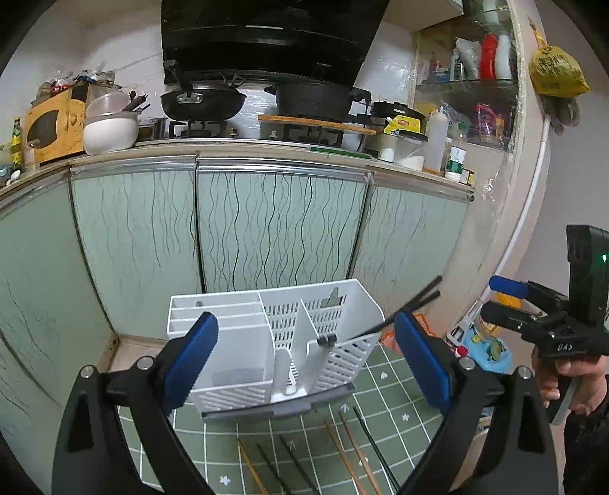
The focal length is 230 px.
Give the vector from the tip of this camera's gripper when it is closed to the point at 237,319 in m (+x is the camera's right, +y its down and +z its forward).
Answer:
(-0.067, 0.032, 0.093)

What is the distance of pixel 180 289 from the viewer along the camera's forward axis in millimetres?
653

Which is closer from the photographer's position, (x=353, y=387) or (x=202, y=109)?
(x=353, y=387)

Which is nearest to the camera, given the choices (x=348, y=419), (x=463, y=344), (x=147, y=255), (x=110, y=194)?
(x=348, y=419)

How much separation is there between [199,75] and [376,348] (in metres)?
1.225

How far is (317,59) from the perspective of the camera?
758 mm

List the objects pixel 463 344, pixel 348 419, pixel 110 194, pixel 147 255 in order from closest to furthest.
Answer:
pixel 348 419 → pixel 110 194 → pixel 147 255 → pixel 463 344

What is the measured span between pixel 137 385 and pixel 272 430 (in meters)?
0.301

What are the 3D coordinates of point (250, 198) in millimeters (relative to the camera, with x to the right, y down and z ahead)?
(-137, -137, 569)

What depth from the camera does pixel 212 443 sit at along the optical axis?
0.226 metres

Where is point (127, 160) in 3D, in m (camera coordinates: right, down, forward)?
(-0.460, -0.240, 0.444)

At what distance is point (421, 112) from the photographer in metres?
0.946

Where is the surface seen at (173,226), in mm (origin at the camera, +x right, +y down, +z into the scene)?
(-352, -70, 559)

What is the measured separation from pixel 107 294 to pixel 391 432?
917 mm

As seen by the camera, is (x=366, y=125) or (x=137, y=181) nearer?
(x=137, y=181)

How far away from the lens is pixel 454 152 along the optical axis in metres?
0.648

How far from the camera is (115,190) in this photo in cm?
46.9

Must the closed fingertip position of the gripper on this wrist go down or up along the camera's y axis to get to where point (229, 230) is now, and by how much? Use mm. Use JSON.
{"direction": "up", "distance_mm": 95}

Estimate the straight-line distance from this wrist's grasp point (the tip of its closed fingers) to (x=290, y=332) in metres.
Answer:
0.214

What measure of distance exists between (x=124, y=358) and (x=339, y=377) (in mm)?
896

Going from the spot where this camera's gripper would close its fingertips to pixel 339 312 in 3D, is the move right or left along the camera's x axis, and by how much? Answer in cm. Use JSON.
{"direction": "right", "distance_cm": 5.1}

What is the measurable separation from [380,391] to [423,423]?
106mm

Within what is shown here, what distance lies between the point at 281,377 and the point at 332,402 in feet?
0.427

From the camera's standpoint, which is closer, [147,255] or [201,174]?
[201,174]

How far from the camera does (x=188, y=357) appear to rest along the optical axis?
7.9cm

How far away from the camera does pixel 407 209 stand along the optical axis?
64.8 cm

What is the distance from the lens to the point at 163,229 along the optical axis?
554mm
